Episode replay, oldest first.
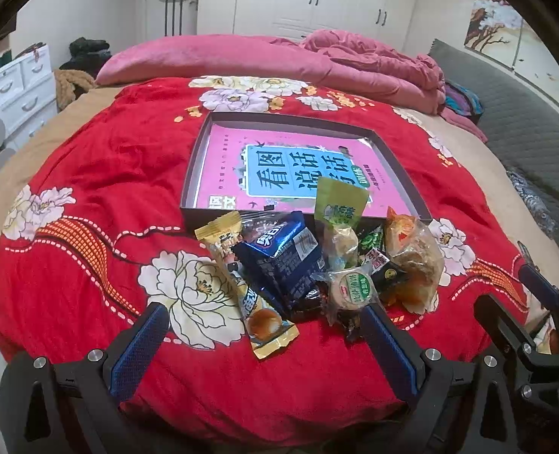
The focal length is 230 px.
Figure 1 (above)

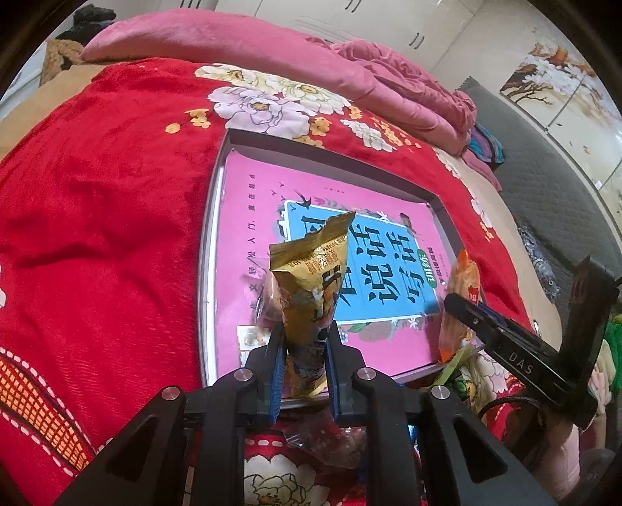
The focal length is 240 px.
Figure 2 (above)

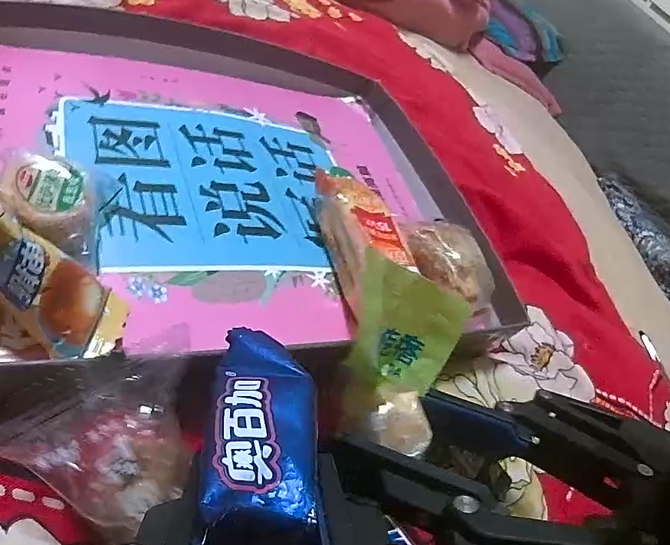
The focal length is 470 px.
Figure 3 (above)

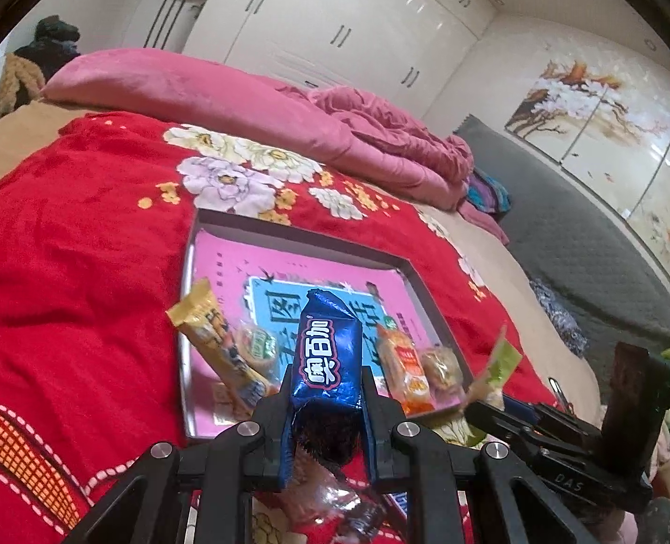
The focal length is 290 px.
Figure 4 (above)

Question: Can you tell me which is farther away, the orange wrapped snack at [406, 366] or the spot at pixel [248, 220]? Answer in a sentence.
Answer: Measured from the camera, the farther of the orange wrapped snack at [406, 366] and the spot at pixel [248, 220] is the spot at pixel [248, 220].

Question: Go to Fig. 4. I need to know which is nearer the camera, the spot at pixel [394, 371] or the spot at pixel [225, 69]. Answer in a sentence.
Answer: Measured from the camera, the closer of the spot at pixel [394, 371] and the spot at pixel [225, 69] is the spot at pixel [394, 371].

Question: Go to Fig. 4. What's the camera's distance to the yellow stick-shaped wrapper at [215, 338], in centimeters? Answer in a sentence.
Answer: Along the camera's viewing axis, the yellow stick-shaped wrapper at [215, 338] is 15.1 cm out.

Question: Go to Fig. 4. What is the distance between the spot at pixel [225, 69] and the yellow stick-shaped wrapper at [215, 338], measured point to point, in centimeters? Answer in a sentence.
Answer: The distance separating the spot at pixel [225, 69] and the yellow stick-shaped wrapper at [215, 338] is roughly 69.1 cm.

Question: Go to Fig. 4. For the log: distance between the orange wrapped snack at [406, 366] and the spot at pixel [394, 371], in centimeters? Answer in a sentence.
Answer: The actual distance between the orange wrapped snack at [406, 366] and the spot at pixel [394, 371] is close to 1.4 cm.

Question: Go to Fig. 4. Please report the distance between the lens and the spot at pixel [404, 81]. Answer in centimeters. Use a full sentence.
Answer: The distance between the camera and the spot at pixel [404, 81] comes out to 233.0 cm.

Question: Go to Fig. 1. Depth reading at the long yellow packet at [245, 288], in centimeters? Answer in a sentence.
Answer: The distance from the camera to the long yellow packet at [245, 288] is 17.0 cm.

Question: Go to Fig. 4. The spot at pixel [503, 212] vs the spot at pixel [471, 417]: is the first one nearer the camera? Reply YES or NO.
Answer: NO

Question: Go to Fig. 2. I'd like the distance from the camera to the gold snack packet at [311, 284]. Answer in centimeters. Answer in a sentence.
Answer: The distance from the camera to the gold snack packet at [311, 284] is 8.4 cm.

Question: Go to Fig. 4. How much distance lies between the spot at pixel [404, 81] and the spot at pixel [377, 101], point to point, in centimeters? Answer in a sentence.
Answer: The estimated distance from the spot at pixel [377, 101] to the spot at pixel [404, 81] is 193.2 cm.

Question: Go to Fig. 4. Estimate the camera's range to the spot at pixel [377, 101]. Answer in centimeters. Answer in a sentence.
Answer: Relative to the camera, the spot at pixel [377, 101] sits at a depth of 94.1 cm.

